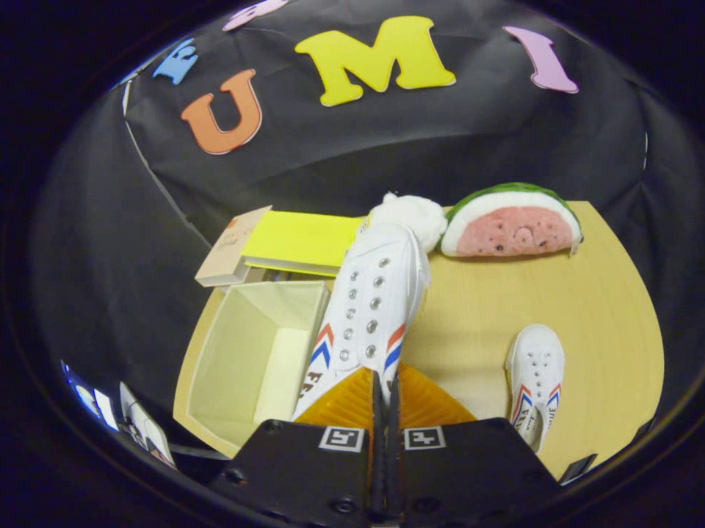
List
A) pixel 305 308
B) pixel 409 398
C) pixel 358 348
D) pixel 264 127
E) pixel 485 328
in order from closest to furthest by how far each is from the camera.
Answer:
pixel 409 398
pixel 358 348
pixel 485 328
pixel 305 308
pixel 264 127

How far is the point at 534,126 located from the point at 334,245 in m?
0.583

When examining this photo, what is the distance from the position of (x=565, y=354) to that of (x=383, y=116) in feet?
2.081

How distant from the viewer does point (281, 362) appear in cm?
39.5

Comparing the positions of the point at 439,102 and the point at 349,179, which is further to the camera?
the point at 349,179

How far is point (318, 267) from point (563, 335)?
1.483 ft

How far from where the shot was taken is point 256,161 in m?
0.581

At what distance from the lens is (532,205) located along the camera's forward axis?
287 mm

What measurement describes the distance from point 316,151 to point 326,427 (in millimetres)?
621

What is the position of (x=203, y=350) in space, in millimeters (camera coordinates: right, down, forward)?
(-245, 152, 295)

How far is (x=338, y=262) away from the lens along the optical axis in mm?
445

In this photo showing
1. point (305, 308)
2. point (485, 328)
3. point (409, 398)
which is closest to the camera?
point (409, 398)

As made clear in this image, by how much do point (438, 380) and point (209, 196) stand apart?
2.908 ft

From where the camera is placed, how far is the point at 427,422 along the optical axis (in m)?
0.071

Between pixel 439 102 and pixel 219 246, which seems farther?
pixel 219 246

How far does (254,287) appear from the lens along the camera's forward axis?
353 millimetres

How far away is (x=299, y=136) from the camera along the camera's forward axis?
0.507 m

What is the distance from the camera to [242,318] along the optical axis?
37.5 centimetres

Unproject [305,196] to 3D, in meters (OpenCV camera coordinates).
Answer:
(-0.141, -0.221, 0.652)

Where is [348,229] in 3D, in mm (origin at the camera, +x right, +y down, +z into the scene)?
(-10, -86, 509)

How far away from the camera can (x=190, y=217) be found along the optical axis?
2.541ft

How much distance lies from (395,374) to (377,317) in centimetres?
4.3

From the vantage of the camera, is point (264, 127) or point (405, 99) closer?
point (405, 99)
